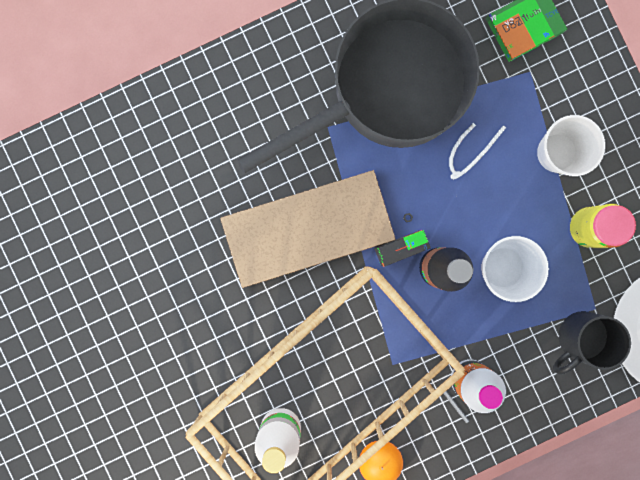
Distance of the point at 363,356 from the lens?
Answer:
About 1.51 metres
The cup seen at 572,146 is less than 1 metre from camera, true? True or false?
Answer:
False
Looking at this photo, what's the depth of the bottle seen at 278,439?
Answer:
About 1.33 metres
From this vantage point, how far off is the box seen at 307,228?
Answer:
About 1.48 metres
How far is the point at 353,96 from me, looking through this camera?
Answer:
About 1.51 metres
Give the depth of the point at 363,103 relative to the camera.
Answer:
About 1.51 metres
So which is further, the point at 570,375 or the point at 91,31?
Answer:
The point at 91,31
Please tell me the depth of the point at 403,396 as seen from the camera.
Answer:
About 1.50 metres
